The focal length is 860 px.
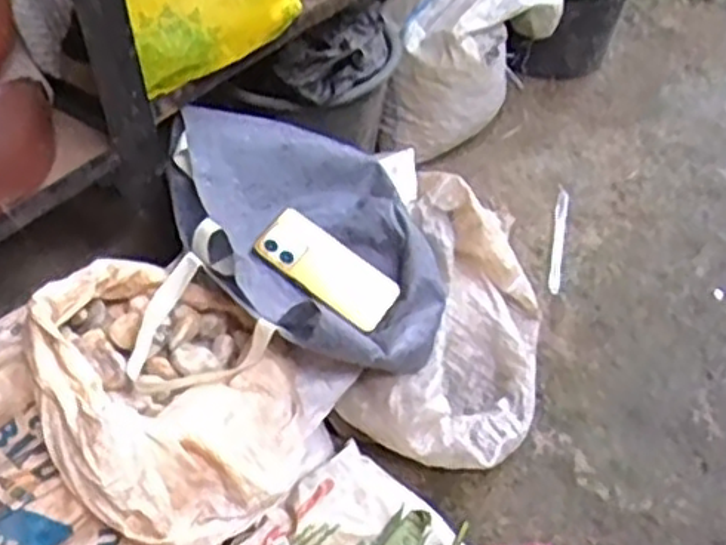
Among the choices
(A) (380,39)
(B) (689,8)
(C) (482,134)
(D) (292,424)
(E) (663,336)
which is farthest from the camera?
(B) (689,8)

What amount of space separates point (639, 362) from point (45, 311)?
0.706m

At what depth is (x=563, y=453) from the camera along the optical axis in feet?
3.276

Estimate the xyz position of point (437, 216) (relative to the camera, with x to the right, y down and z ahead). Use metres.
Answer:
(0.094, -0.070, 1.086)

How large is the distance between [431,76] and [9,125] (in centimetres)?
62.2

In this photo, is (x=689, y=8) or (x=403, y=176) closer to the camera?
(x=403, y=176)

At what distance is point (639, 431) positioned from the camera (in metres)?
1.024

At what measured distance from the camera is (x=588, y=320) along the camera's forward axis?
1142 mm

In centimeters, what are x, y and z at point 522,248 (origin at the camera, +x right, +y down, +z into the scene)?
(22.6, -3.5, 123.5)

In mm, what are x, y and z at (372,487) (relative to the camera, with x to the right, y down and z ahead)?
(10, 232, 931)

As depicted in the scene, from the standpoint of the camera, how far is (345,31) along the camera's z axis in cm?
121.8

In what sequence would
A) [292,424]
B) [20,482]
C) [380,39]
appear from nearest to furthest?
1. [20,482]
2. [292,424]
3. [380,39]

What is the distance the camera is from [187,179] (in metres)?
0.968

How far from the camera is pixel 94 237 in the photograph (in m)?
1.229

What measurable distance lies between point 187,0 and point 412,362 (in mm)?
455

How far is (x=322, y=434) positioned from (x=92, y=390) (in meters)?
0.312

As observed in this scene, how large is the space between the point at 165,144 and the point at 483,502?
1.781 feet

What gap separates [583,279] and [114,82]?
66.9 cm

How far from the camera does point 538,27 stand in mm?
1338

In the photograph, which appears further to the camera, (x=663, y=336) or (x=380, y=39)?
(x=380, y=39)

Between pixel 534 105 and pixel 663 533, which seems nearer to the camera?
pixel 663 533

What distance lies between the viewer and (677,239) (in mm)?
1212

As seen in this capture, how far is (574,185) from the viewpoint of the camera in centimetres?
130.7
